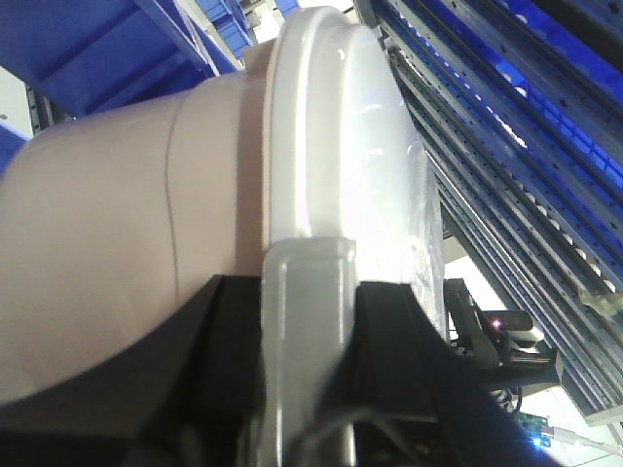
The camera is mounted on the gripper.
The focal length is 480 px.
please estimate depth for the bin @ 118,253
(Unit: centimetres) 13.8 cm
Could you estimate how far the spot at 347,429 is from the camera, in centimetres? 8.8 cm
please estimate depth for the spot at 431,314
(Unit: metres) 0.217 m
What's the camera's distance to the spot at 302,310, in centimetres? 9.5 cm
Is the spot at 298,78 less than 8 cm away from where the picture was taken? No
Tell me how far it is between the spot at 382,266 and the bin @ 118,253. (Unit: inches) 3.1 in
